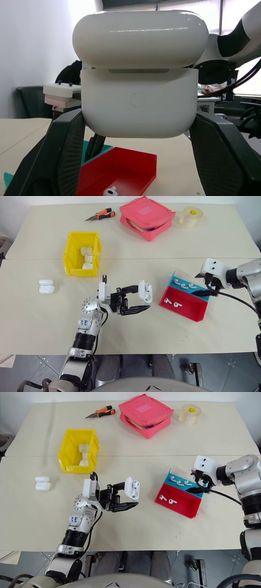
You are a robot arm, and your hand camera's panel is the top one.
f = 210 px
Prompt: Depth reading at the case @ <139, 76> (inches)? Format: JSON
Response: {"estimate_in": 3.4}

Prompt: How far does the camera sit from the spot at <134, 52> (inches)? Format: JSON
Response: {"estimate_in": 3.0}

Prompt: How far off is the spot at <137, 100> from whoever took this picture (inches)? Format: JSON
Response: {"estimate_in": 3.5}

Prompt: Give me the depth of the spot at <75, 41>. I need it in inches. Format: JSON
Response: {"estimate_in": 3.0}

